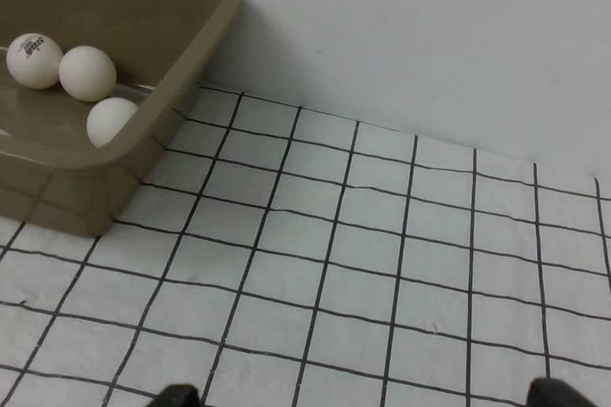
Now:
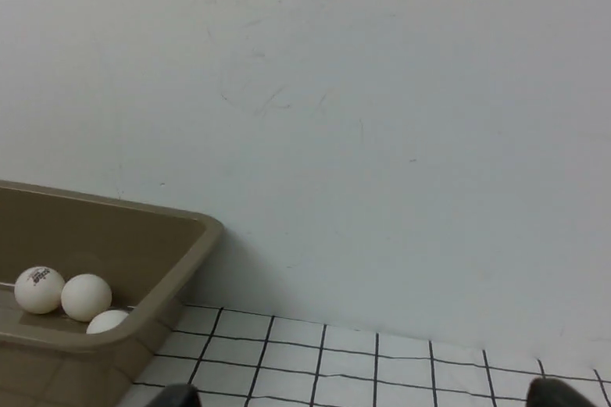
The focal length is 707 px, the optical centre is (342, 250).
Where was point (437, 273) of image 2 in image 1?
[495, 74]
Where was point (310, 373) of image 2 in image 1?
[337, 183]
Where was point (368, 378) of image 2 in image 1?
[400, 193]
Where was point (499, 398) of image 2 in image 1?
[544, 225]
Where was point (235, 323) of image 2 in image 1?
[257, 114]
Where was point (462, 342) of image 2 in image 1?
[510, 152]
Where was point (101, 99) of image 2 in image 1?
out of view
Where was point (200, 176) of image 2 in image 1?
out of view
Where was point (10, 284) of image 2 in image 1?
[2, 49]
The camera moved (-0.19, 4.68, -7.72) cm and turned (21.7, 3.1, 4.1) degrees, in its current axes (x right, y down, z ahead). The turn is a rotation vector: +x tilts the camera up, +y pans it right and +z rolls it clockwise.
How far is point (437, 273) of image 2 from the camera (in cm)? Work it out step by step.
Match in image 1: (495, 74)
Lens distortion: small
With the camera's turn undone = (495, 74) rotated by (-21.7, -3.1, -4.1) degrees = (449, 337)
Parallax in y = 337 - 273 = 64 px
Pixels from centre = 337 - 250 = 87 px
Depth = (focal length × move down - pixels from centre × move ahead) / parallax = (707 × 4.68 - 87 × (-7.72)) / 64 = (3308.76 - (-671.64)) / 64 = 3980.4 / 64 = 62.2 cm
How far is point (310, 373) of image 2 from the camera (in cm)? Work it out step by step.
Match in image 1: (337, 183)
Lens distortion: small
With the camera's turn undone = (337, 183) rotated by (-21.7, -3.1, -4.1) degrees = (302, 459)
Parallax in y = 459 - 373 = 86 px
Pixels from centre = 459 - 250 = 209 px
Depth = (focal length × move down - pixels from centre × move ahead) / parallax = (707 × 4.68 - 209 × (-7.72)) / 86 = (3308.76 - (-1613.48)) / 86 = 4922.24 / 86 = 57.2 cm
